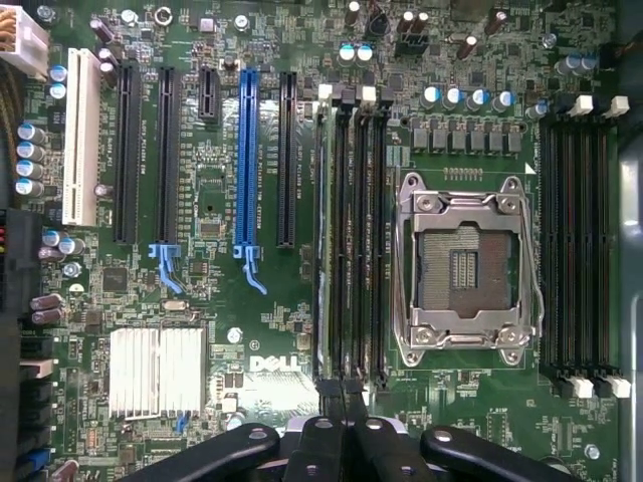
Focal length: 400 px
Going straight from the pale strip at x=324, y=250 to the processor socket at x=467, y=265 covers 7.7 cm.
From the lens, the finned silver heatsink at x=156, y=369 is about 19.4 cm away.
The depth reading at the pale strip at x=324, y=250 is 20.8 cm.
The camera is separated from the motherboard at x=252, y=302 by 20.6 cm.
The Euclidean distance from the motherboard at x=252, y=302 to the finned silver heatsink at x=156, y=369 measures 5.7 cm.
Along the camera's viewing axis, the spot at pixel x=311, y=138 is 21.0 cm out.
